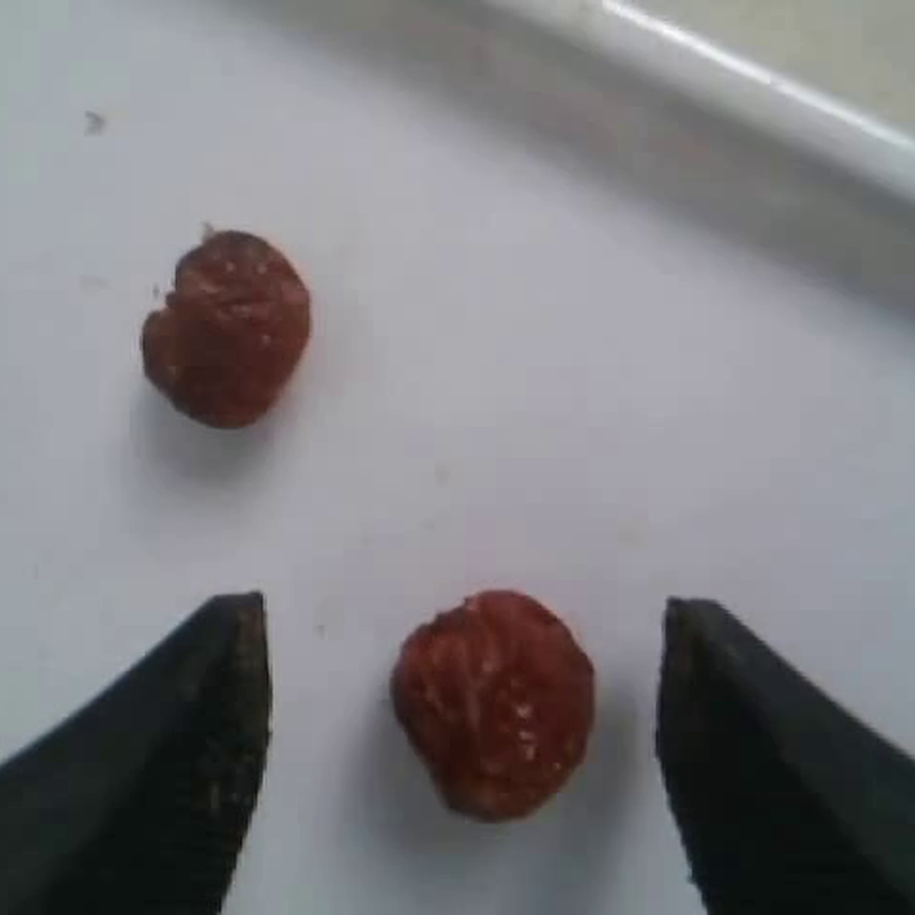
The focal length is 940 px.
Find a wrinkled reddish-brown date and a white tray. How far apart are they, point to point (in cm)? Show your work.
Wrinkled reddish-brown date: at (492, 687), depth ≈ 11.7 cm
White tray: at (649, 347), depth ≈ 12.9 cm
Difference in the image plane ≈ 4.8 cm
Depth difference = 12.9 − 11.7 = 1.2 cm
Straight-line distance = √(difference in the image plane² + depth difference²) = √(4.8² + 1.2²) = 4.9 cm
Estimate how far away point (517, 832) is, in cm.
14.3
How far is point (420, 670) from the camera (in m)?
0.122
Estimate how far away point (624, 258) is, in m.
0.127
